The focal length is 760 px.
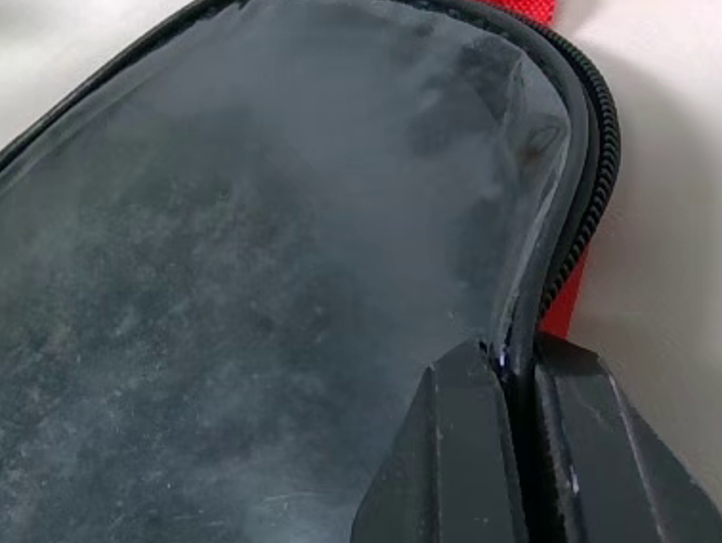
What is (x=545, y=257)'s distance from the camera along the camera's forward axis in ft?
0.301

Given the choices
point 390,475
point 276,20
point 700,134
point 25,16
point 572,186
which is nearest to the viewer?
point 390,475

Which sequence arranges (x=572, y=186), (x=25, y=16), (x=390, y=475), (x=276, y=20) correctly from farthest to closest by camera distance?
(x=25, y=16) → (x=276, y=20) → (x=572, y=186) → (x=390, y=475)

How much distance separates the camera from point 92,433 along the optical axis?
13.1 cm

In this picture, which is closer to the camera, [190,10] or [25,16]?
[190,10]

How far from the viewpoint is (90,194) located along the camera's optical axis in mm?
170

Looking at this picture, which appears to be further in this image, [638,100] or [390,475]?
[638,100]

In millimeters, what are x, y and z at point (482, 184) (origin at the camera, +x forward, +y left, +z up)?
(114, -19, 13)

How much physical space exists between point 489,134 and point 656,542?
0.074 meters

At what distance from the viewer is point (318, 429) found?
0.107 metres

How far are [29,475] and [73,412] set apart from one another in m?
0.012

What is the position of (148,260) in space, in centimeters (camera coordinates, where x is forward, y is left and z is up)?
(14.7, 4.0, 0.2)

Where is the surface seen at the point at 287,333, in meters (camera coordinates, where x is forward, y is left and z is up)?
(0.120, 0.011, -0.010)

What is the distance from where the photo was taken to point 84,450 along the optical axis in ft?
0.424

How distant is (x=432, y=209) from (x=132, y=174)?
78 millimetres

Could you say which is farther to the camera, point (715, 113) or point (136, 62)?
point (136, 62)

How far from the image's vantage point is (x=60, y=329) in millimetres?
150

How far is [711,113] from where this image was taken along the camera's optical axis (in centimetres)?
13.3

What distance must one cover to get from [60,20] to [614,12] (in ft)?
0.724

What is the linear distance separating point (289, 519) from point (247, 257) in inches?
1.92

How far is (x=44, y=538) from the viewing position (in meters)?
0.123

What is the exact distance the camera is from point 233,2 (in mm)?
187
